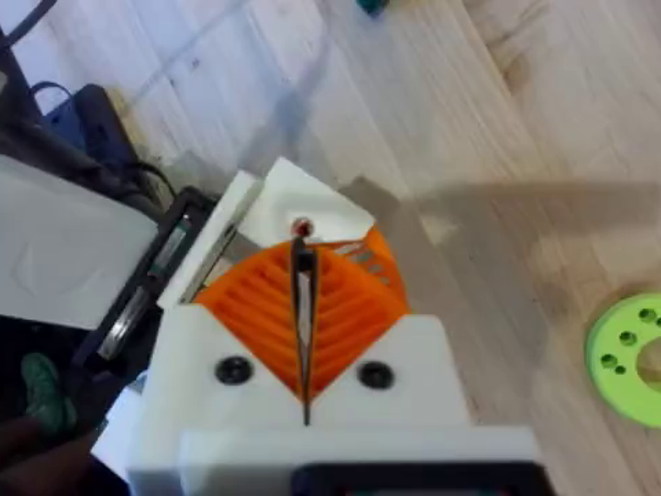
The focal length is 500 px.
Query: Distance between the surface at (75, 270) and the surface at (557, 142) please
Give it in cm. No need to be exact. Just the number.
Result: 32
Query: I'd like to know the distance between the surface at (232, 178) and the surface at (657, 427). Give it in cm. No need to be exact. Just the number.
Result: 36
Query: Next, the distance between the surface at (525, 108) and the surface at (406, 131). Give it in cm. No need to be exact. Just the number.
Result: 8
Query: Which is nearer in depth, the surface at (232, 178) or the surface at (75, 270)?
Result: surface at (75, 270)
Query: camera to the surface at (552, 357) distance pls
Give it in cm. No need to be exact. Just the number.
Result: 37
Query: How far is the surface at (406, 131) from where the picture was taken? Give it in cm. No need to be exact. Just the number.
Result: 38
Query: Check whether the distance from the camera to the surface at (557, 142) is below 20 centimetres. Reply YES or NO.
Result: NO
